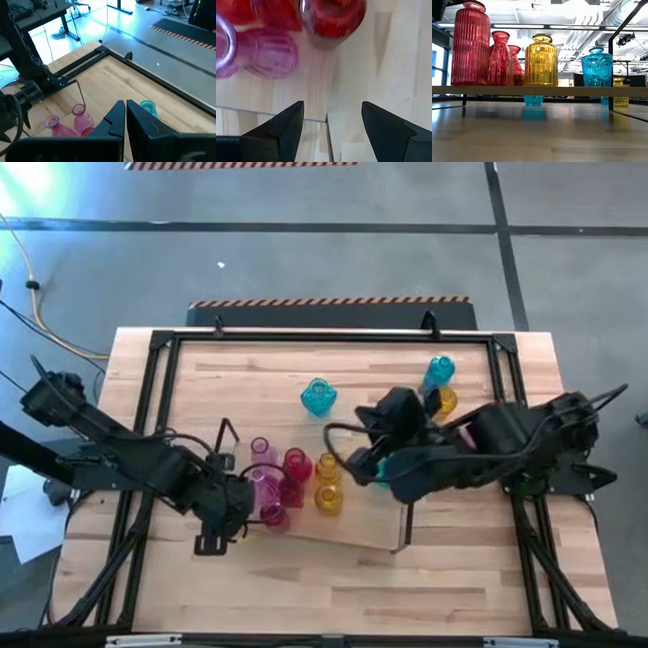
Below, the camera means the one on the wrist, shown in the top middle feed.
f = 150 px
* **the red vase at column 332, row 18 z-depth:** 4 inches
